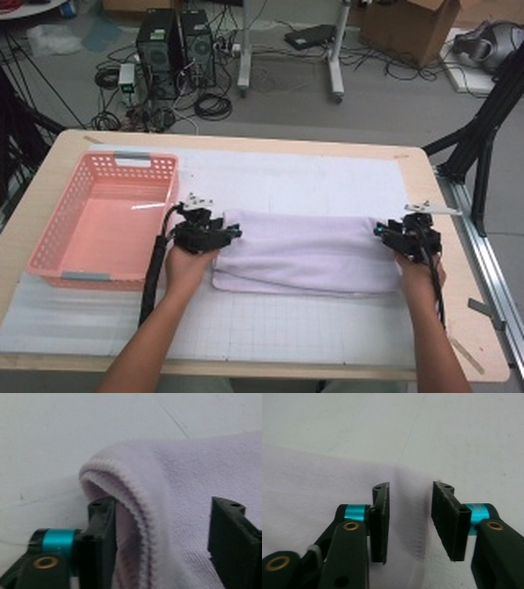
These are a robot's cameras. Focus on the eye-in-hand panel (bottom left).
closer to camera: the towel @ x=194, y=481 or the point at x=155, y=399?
That's the towel @ x=194, y=481.

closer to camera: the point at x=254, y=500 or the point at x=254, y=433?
That's the point at x=254, y=500.

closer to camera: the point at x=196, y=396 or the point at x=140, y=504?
That's the point at x=140, y=504.

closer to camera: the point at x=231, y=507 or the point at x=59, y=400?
That's the point at x=231, y=507.

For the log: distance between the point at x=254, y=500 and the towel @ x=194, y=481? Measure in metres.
It's about 0.047 m.

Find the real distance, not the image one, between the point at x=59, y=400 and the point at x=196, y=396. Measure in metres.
It comes to 0.121 m.

